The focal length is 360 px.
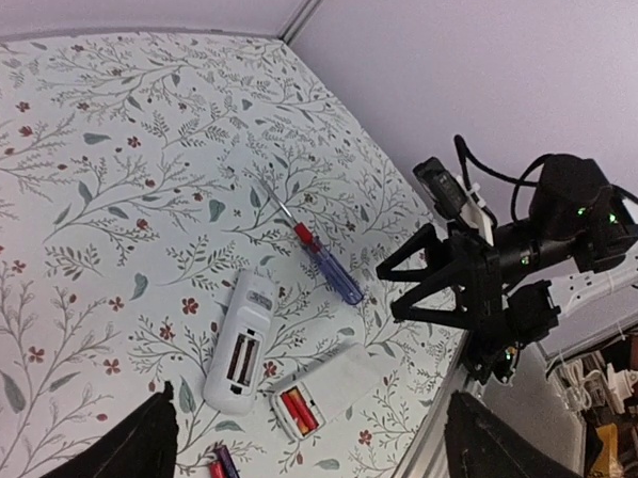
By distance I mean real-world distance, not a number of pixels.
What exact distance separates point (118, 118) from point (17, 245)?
19.9cm

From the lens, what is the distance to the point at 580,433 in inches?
27.07

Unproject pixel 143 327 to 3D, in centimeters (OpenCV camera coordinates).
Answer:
(-14.7, 7.5, 27.7)

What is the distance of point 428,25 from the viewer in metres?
0.634

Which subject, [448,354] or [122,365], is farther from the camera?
[448,354]

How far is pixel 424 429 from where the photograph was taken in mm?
401

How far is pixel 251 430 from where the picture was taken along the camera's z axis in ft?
0.934

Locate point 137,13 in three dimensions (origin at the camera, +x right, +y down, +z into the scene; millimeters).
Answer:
(-295, -367, 464)

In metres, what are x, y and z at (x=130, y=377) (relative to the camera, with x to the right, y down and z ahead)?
(-0.148, 0.110, 0.248)

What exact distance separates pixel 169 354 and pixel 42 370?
10.9 cm

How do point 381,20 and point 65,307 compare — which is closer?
point 65,307

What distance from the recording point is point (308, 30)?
77.9 centimetres

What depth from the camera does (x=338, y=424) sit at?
1.114 feet

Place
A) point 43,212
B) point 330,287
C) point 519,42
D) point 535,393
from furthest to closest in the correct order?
point 535,393
point 519,42
point 330,287
point 43,212

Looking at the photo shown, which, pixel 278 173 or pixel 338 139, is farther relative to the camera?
pixel 338 139

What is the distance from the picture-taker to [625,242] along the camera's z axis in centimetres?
27.7

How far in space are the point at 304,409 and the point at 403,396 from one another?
0.159 metres

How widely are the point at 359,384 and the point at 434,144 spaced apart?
54.2cm

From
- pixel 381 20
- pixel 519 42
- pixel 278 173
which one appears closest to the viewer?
pixel 278 173

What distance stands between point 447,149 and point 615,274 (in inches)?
16.43

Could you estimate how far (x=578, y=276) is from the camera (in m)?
0.466

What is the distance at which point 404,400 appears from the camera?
0.409 m

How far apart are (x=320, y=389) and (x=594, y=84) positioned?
0.687 m
